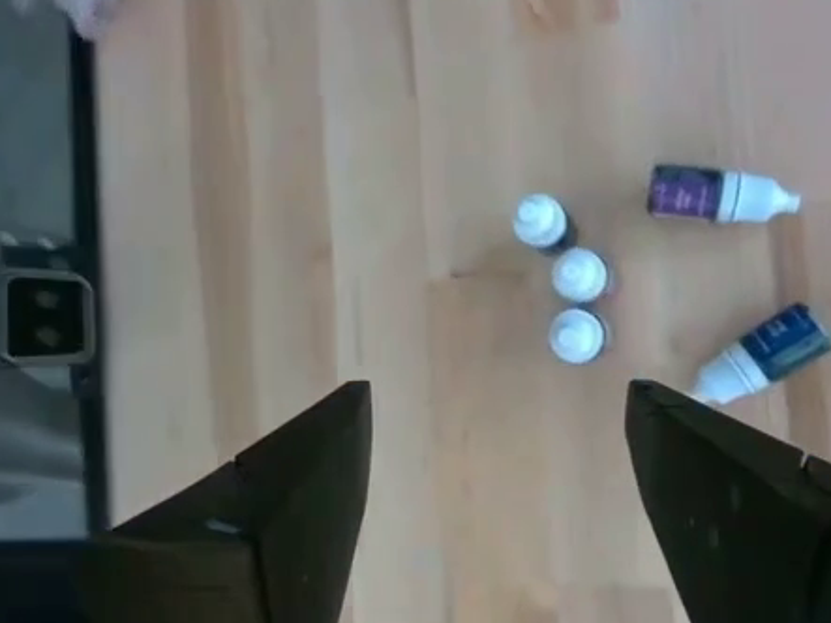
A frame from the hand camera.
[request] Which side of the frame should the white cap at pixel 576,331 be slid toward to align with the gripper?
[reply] left
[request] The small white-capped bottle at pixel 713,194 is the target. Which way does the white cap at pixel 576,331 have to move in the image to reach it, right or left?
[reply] right
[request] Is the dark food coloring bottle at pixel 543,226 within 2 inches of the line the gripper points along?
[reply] Yes.
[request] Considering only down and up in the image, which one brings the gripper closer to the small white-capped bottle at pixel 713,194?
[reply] up
